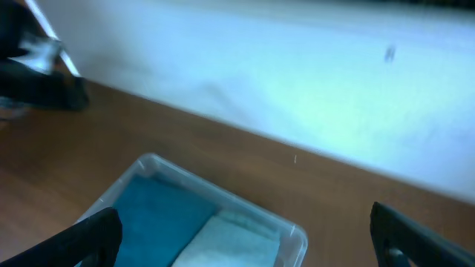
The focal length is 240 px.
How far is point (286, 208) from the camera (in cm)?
60.6
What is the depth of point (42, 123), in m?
0.822
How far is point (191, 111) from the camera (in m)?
0.853
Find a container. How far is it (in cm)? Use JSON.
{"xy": [151, 164], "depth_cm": 54.7}
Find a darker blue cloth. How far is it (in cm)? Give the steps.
Pixel: (165, 213)
Edge pixels: (116, 200), (183, 248)
Size in pixels = √((183 - 116)² + (248 - 200)²) = 82 px
Actual size ≈ 16.5 cm
Depth = focal length · actual size / size in pixels = 240 · 16.5 / 82 = 48.3 cm
